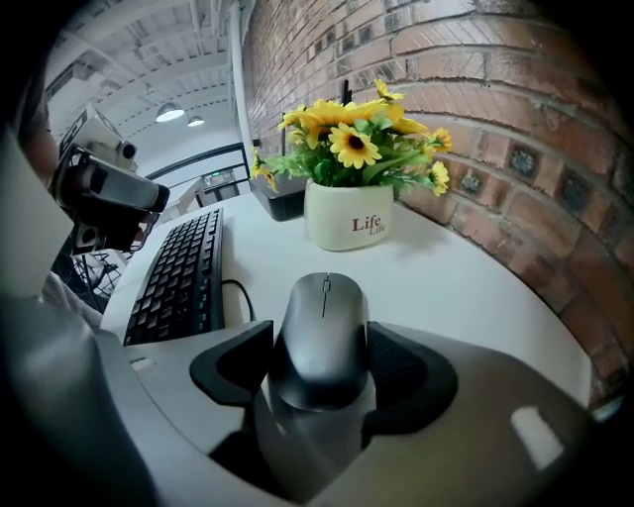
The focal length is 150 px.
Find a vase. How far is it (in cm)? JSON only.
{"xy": [349, 219], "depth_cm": 16.0}
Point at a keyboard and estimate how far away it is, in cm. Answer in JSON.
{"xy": [183, 272], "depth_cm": 13.3}
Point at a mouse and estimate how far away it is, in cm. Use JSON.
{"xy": [322, 332], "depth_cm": 8.7}
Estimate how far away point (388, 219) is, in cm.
17.9
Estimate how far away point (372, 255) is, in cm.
17.7
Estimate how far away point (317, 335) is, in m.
0.085
